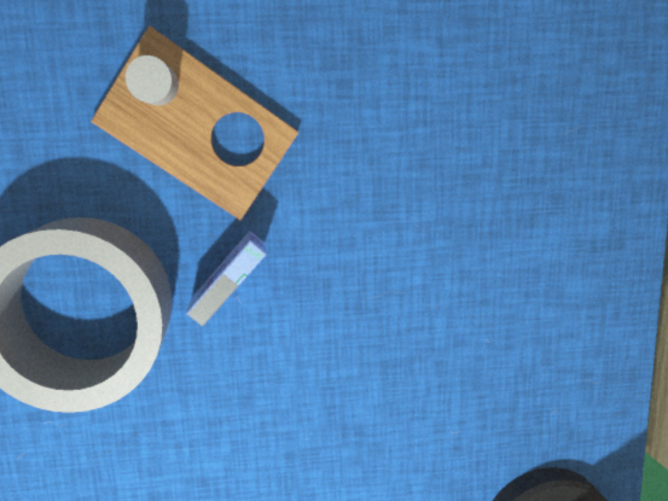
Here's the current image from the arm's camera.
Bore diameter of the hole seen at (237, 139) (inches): 1.2
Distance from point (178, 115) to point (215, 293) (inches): 4.0
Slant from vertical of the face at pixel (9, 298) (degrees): 0
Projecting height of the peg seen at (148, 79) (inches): 1.4
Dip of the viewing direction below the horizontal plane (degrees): 77
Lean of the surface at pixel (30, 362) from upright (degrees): 0
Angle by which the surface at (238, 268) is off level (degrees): 1
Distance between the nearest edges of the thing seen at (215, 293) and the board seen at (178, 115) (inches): 0.4
